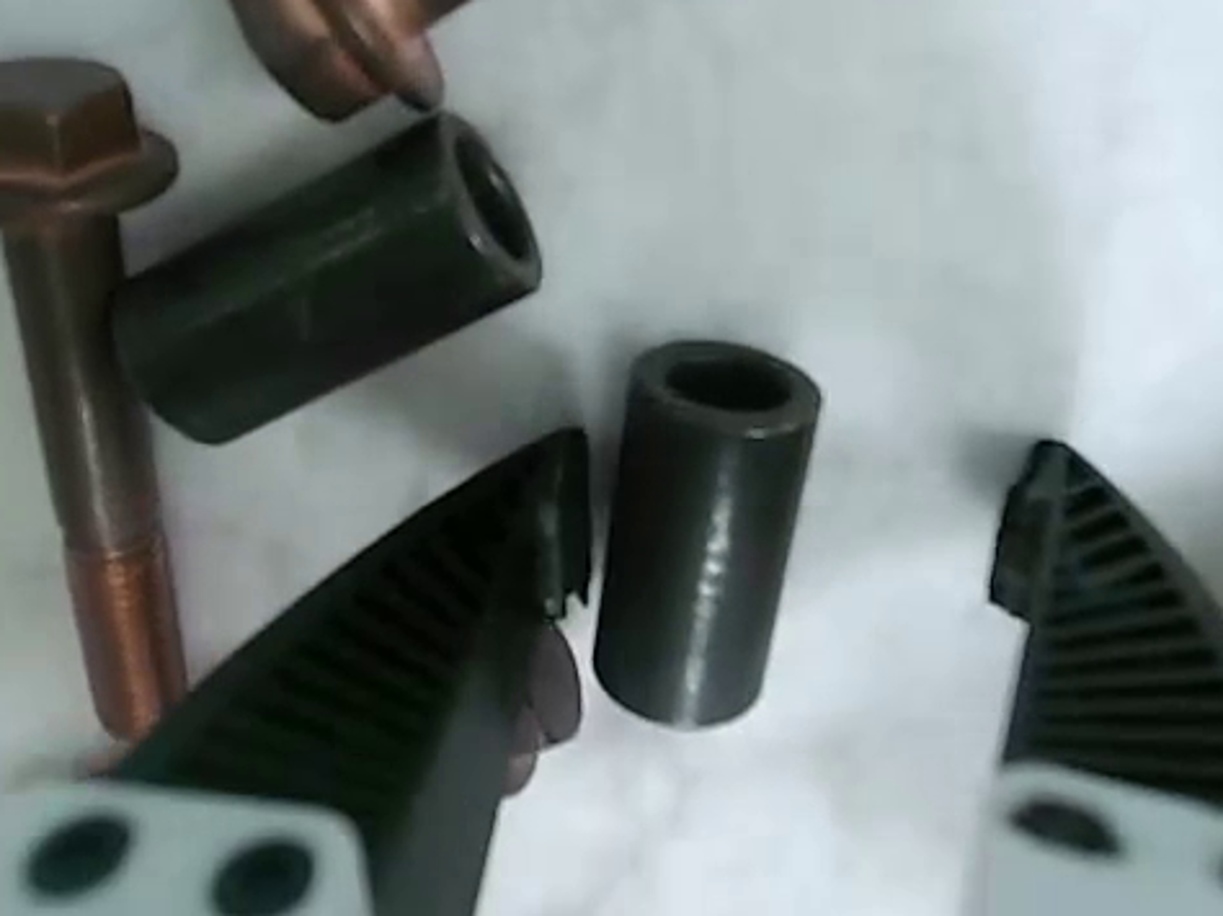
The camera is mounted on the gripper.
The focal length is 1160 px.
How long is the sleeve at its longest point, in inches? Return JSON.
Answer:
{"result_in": 1.4}
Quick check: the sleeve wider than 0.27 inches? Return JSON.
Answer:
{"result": true}
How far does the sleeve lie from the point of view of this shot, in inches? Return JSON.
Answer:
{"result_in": 4.1}
